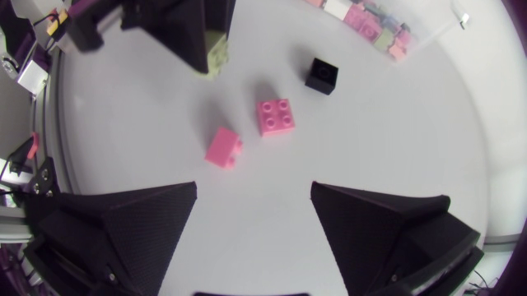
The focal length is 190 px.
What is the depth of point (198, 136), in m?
0.19
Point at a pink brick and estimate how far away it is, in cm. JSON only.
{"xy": [273, 110], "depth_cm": 17.7}
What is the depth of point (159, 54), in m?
0.21
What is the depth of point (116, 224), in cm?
3.9
